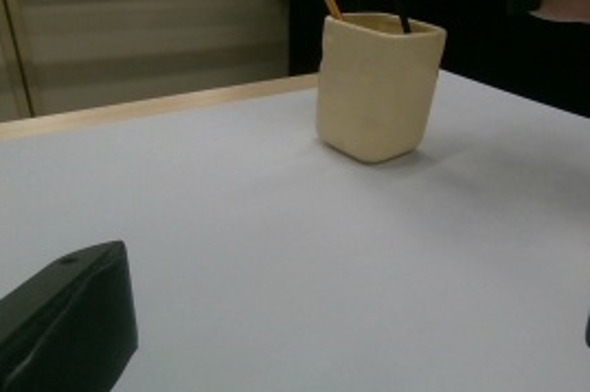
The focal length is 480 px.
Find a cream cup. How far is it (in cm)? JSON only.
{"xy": [376, 86], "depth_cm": 37.5}
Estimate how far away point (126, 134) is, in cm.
42.2
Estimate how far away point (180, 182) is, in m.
0.360
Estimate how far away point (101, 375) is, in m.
0.074
